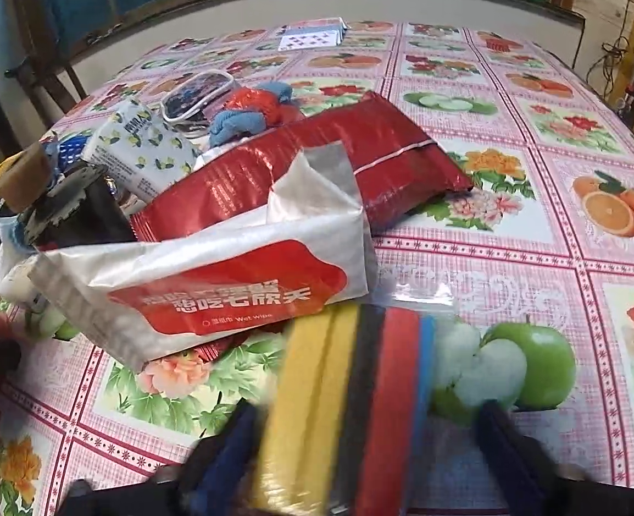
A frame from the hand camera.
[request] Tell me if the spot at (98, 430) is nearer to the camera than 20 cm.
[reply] yes
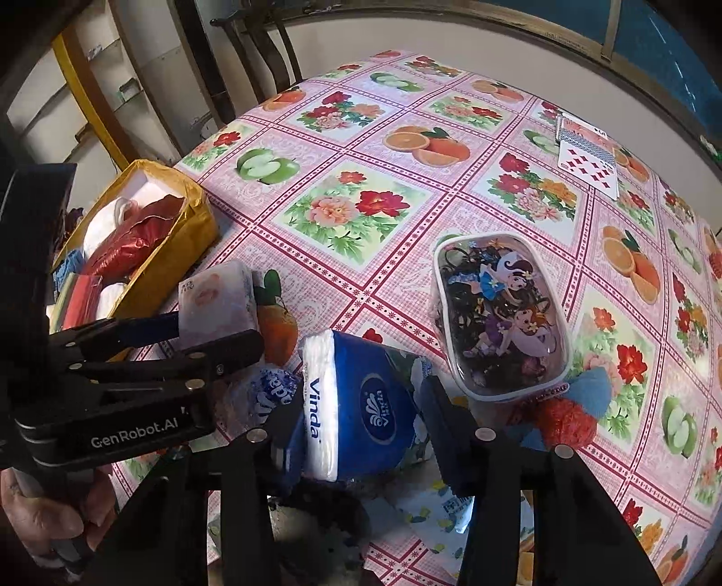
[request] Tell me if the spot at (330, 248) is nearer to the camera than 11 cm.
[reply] no
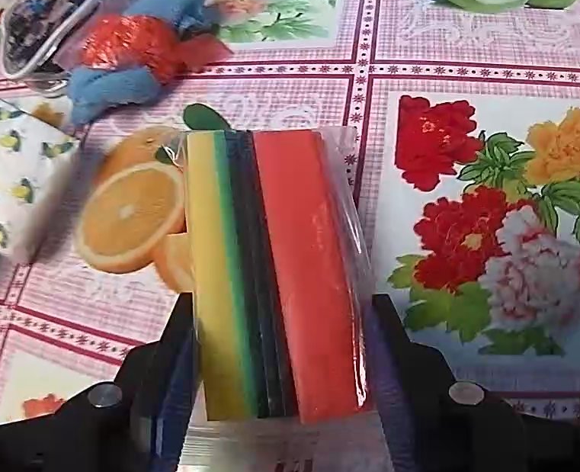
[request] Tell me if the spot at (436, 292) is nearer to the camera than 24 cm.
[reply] yes
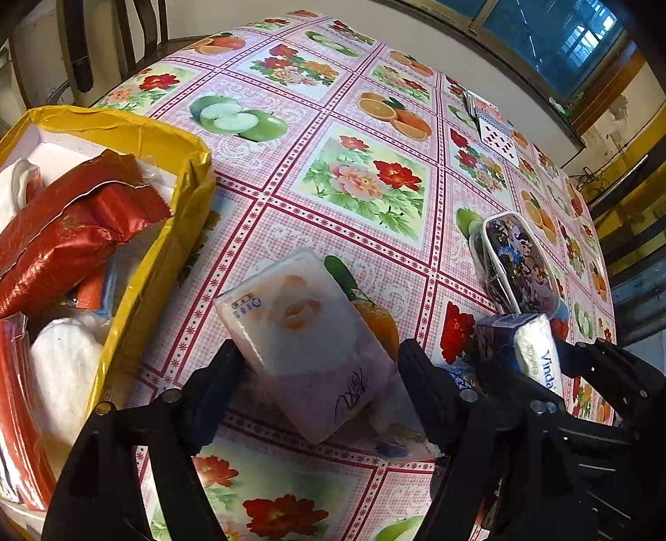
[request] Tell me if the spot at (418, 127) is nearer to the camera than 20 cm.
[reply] no
